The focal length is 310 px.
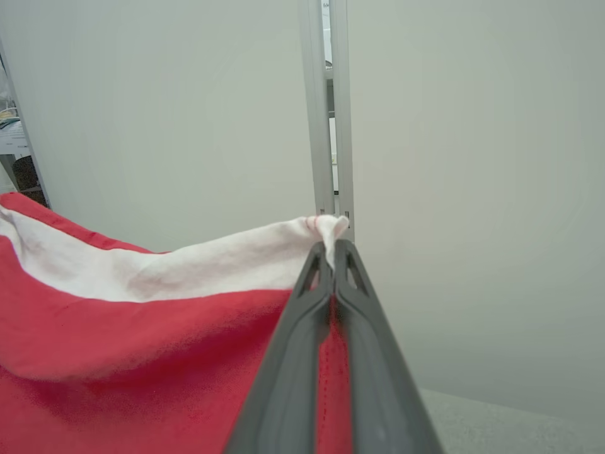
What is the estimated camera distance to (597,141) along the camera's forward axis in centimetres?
40.6

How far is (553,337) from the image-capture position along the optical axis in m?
0.513

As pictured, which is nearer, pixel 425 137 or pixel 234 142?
pixel 425 137

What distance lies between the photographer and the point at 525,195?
46.7 centimetres

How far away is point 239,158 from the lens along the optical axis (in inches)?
27.16

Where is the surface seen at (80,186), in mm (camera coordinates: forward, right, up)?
(981, -677, 125)

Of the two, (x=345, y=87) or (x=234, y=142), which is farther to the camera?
(x=234, y=142)

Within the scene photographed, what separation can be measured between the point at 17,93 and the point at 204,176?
756 mm

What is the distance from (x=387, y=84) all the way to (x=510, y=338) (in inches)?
19.90

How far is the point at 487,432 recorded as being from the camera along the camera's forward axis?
29.4 cm

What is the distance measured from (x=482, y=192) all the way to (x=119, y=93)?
84.9 centimetres

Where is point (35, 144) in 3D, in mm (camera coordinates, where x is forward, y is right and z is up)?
(1022, -856, 266)

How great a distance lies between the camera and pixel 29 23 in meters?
0.858

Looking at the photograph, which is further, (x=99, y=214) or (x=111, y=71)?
(x=99, y=214)

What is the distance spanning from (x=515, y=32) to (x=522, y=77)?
0.062 metres

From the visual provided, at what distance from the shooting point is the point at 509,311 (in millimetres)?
533

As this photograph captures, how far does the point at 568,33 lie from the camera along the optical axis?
385 mm

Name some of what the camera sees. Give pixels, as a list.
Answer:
- garment (108, 328)
